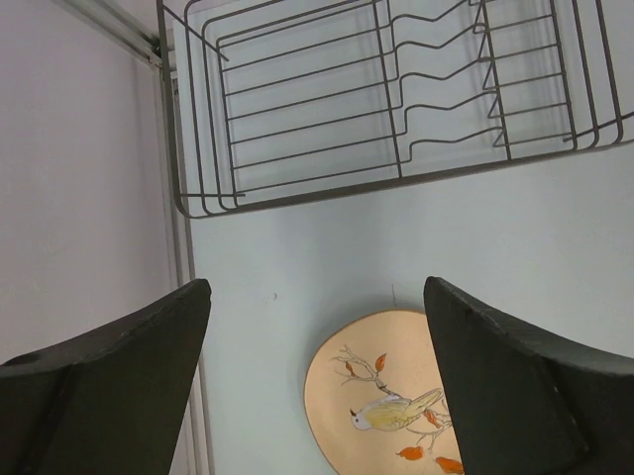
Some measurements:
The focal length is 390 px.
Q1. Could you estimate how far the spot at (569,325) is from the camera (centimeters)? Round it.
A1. 39cm

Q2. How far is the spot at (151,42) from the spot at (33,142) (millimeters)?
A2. 244mm

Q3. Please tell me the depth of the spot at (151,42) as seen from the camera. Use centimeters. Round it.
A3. 53cm

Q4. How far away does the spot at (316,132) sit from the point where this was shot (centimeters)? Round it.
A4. 45cm

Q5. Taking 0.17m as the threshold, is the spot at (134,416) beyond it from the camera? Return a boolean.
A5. false

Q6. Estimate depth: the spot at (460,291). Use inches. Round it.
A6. 5in

